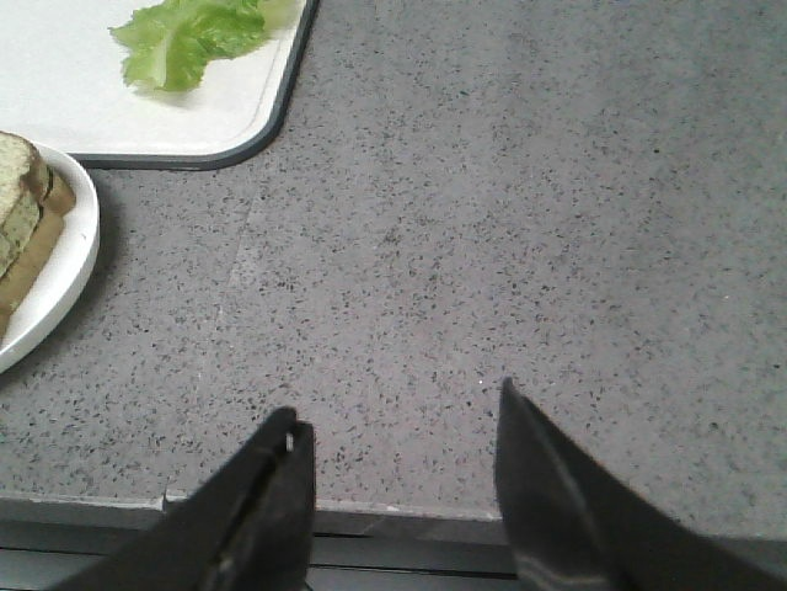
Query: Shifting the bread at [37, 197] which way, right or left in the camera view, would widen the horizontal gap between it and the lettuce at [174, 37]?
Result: left
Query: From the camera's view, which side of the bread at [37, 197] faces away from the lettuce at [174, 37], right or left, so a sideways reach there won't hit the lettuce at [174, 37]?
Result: left
